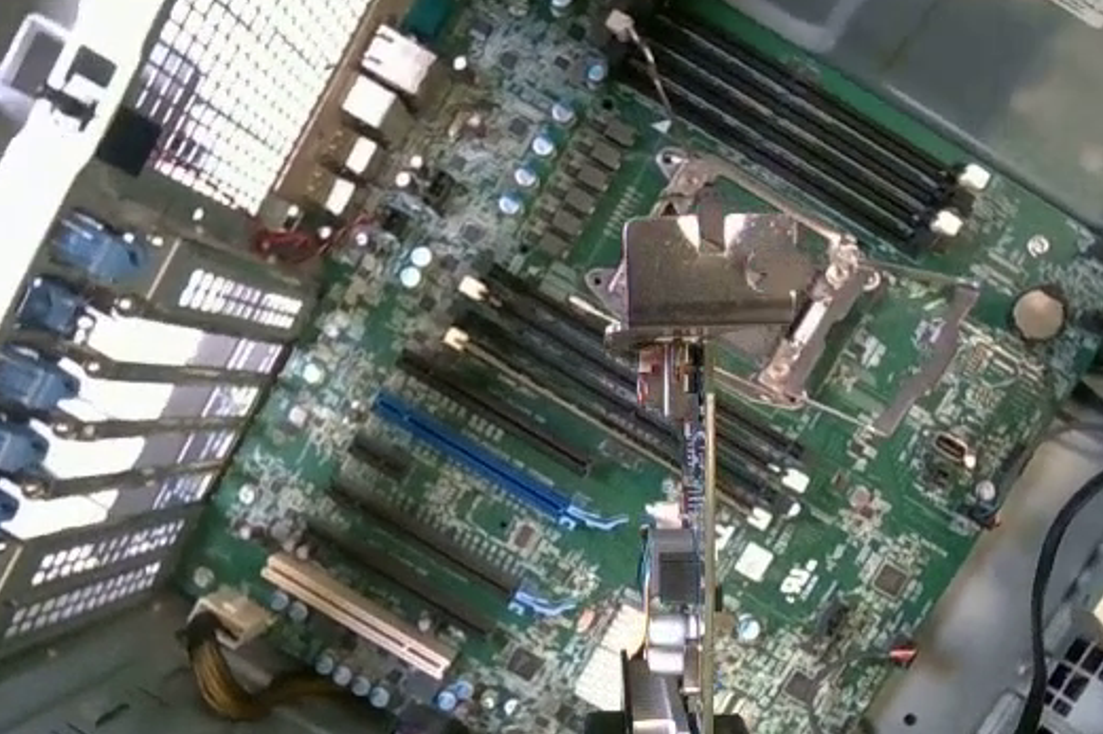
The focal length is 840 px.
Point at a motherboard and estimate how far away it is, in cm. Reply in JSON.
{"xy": [449, 476], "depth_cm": 34.8}
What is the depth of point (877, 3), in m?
0.277
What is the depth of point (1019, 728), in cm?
32.9
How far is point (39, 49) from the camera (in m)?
0.317
